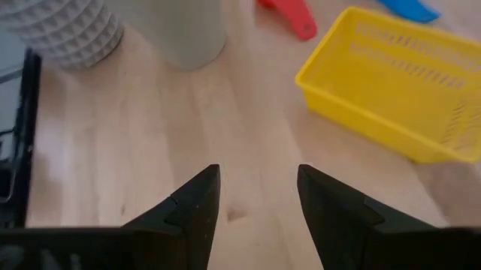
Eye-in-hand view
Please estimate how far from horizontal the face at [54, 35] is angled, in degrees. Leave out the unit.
88
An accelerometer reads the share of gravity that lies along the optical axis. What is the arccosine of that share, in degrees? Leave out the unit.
26
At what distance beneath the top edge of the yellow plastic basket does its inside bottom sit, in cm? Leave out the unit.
5.6
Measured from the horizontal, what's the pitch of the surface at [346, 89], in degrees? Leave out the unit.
2
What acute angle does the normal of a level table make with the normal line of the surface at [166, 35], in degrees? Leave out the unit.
81
